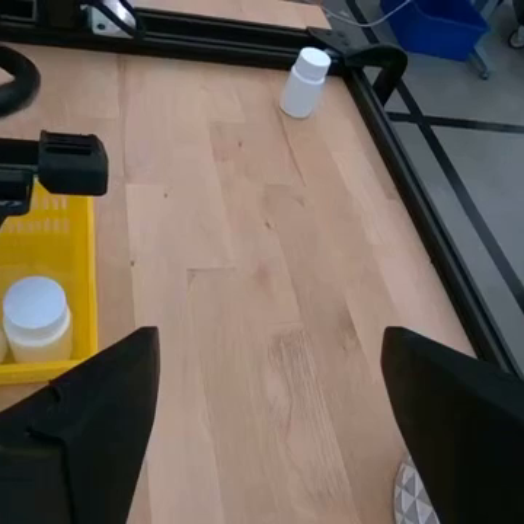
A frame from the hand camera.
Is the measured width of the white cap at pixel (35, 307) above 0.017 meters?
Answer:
yes
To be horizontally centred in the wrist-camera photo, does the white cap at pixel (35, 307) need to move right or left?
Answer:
right
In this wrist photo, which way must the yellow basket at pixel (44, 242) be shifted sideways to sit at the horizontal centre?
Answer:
right
